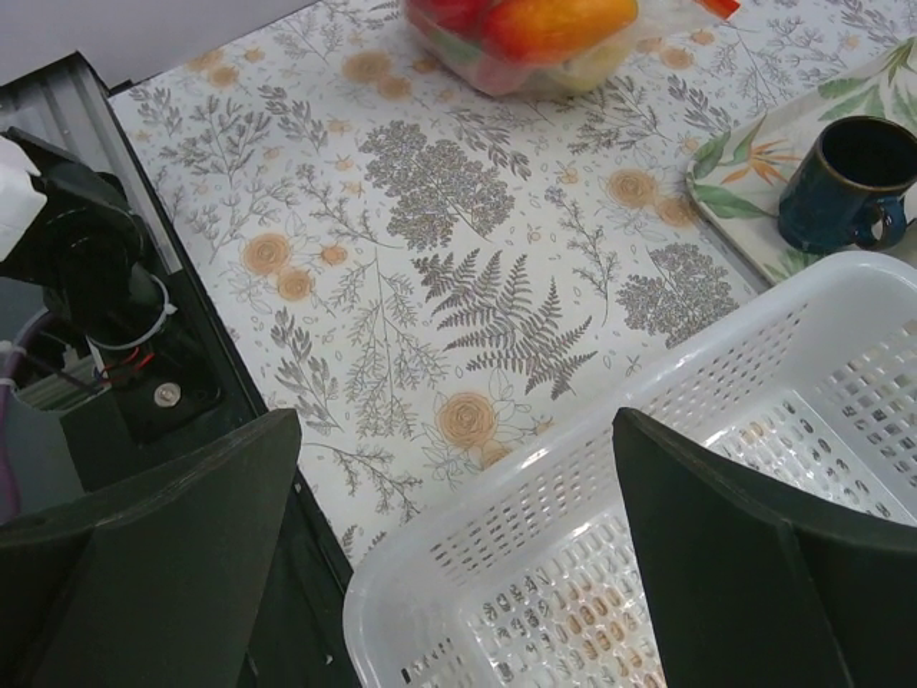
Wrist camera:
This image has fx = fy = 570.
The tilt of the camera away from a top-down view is 25°.
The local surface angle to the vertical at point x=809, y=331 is 14°.
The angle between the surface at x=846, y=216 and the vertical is 2°.
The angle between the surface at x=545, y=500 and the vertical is 15°.
